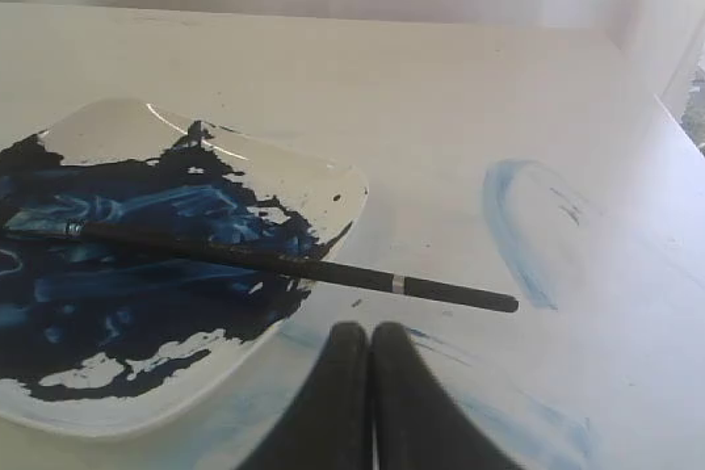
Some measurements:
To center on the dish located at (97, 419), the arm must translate left.
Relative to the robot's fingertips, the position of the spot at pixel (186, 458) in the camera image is lower.
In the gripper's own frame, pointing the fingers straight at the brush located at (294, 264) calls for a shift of 33 mm left and 78 mm down.
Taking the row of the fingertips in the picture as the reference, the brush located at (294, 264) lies above it.
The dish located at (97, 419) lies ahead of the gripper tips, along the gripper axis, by 123 mm.
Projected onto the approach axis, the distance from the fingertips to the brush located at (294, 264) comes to 211 mm.
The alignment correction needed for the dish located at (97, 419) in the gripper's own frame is 108 mm left and 106 mm down.
